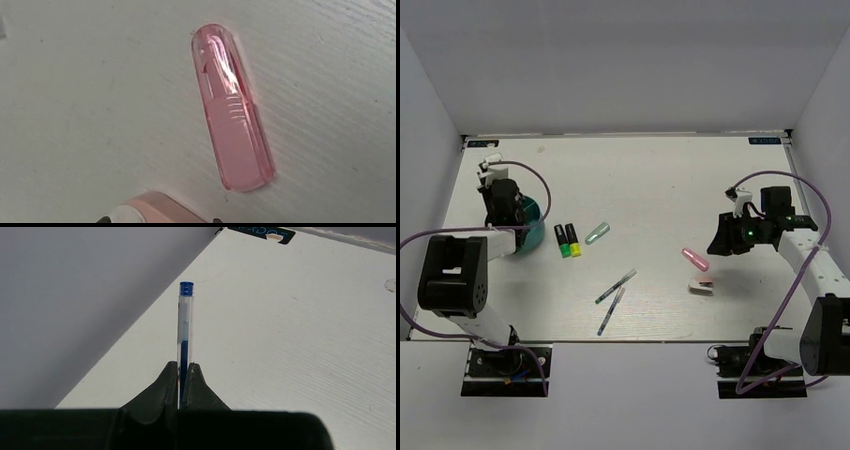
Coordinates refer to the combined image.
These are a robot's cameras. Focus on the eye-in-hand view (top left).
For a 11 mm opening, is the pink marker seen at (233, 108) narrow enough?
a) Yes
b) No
b
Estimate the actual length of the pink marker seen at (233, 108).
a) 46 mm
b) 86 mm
b
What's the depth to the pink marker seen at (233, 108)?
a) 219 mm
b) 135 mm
a
